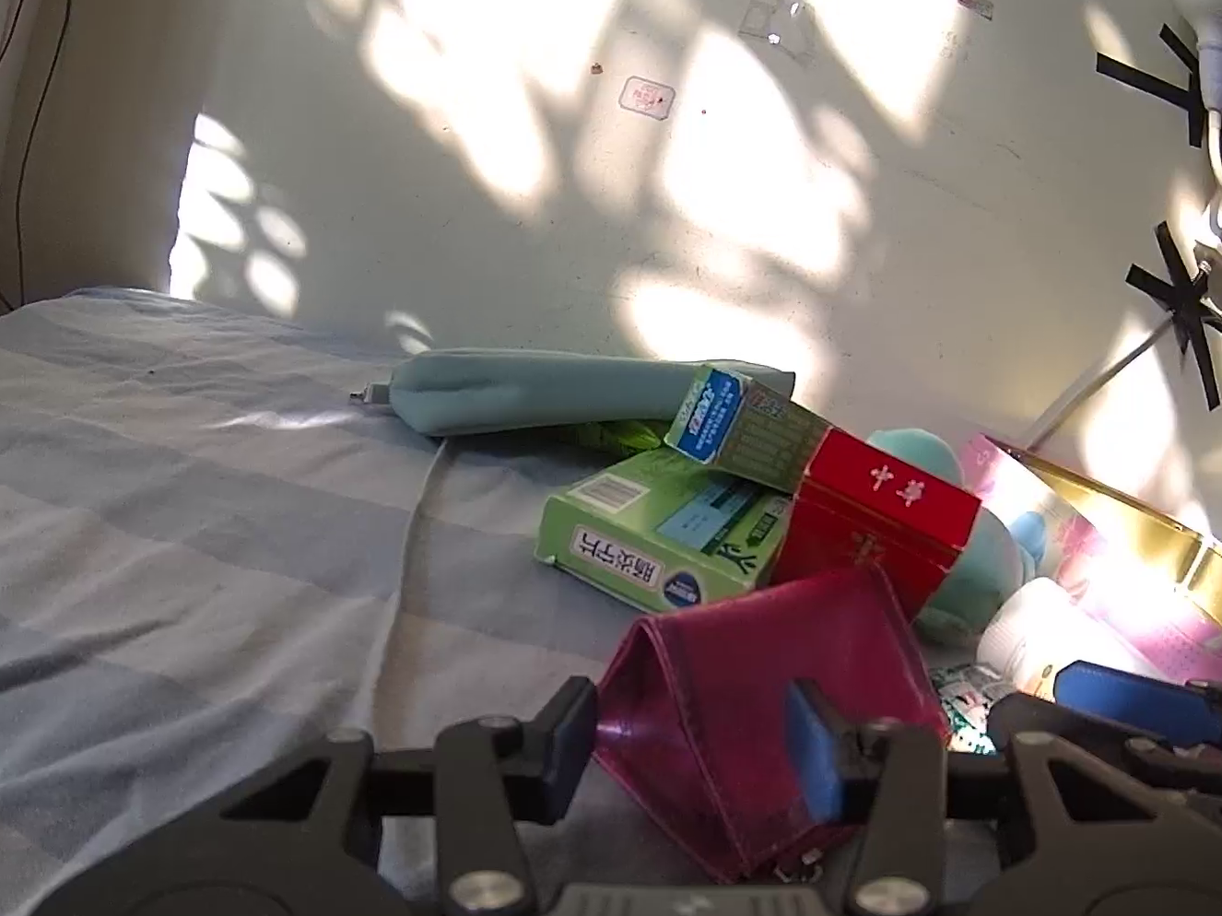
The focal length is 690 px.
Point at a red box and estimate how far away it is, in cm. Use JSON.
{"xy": [861, 504], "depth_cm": 20.7}
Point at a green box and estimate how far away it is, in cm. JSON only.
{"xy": [666, 534], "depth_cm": 24.2}
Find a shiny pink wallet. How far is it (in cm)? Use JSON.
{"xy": [692, 696], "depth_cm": 14.7}
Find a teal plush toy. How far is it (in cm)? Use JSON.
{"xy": [993, 567], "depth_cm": 29.1}
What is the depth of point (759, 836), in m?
0.142
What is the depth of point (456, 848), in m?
0.065
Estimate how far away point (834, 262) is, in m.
0.457
